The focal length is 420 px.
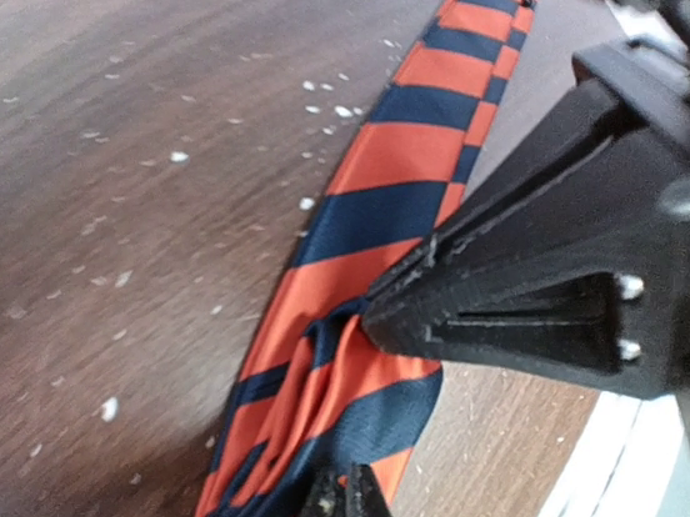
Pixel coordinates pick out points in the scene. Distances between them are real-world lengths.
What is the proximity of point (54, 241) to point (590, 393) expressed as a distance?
0.23 meters

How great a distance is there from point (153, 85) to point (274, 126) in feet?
0.14

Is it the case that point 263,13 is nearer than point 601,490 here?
Yes

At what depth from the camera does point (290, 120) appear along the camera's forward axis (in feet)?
0.44

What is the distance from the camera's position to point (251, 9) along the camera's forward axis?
13.7 centimetres

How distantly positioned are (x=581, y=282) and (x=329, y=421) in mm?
72

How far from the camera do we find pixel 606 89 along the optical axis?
7.5 cm

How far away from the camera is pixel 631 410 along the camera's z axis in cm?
20.1

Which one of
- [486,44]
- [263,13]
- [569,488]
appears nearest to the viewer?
[263,13]

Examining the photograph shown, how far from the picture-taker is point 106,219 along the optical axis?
0.10m

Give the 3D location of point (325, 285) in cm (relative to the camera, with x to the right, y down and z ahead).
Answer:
(-0.6, 0.8, 11.9)

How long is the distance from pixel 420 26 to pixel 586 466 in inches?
9.18

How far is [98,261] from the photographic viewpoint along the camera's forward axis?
98mm

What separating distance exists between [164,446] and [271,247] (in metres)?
0.06

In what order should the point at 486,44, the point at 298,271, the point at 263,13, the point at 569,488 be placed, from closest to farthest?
1. the point at 298,271
2. the point at 263,13
3. the point at 569,488
4. the point at 486,44

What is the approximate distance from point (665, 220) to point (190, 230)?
0.11m

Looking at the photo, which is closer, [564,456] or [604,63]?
[604,63]

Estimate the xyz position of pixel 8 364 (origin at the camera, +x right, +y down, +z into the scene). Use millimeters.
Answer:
(-85, 26, 80)

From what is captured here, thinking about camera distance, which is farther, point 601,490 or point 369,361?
point 601,490

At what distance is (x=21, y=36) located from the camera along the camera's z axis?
0.311 ft

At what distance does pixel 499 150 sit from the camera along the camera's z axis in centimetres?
18.3

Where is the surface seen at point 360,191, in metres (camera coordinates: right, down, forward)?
(0.005, -0.021, 0.132)

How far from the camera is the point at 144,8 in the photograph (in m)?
0.12
